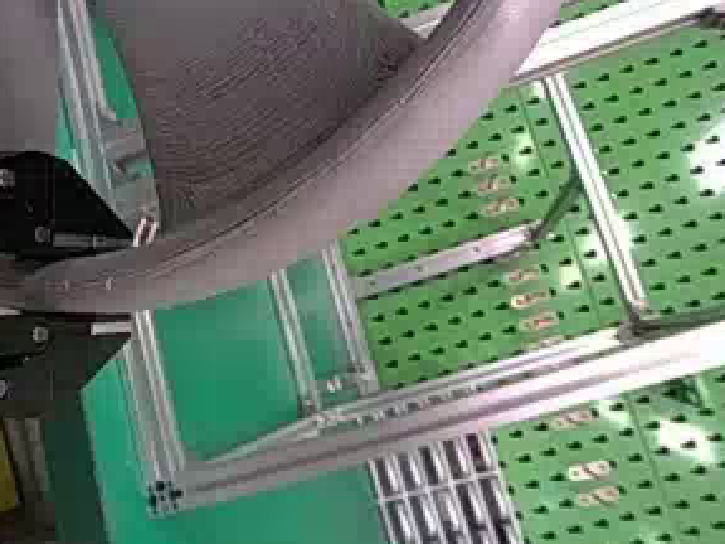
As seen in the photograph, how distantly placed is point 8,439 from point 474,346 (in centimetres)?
104.0

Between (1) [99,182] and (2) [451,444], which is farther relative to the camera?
(2) [451,444]

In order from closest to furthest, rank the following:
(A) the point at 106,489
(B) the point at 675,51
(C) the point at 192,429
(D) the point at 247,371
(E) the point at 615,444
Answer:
(A) the point at 106,489 → (C) the point at 192,429 → (D) the point at 247,371 → (E) the point at 615,444 → (B) the point at 675,51

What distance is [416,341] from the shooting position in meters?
1.140

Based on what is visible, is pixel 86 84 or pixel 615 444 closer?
pixel 86 84

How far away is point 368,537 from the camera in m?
0.835

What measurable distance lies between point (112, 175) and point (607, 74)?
3.617 feet

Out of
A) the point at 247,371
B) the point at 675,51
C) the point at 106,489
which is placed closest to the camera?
the point at 106,489

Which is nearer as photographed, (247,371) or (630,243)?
(247,371)

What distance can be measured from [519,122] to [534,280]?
13.50 inches

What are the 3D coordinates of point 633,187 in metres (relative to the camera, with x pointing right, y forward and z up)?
(0.549, 1.116, 0.171)

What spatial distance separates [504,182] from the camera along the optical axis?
1160mm

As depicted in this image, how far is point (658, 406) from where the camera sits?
1.050m

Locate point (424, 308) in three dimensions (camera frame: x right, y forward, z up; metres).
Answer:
(0.129, 1.148, -0.077)

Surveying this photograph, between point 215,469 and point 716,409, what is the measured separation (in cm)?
104.8

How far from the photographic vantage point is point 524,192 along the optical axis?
115.1 cm

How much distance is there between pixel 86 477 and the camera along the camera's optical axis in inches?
11.38

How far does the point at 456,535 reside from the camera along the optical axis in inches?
36.39

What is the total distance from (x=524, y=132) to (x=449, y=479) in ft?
2.377

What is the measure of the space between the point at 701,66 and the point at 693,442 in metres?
0.754

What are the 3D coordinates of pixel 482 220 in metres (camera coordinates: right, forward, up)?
(0.251, 1.157, 0.108)

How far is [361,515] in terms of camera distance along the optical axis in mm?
833

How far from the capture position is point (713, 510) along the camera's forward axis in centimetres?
100.9
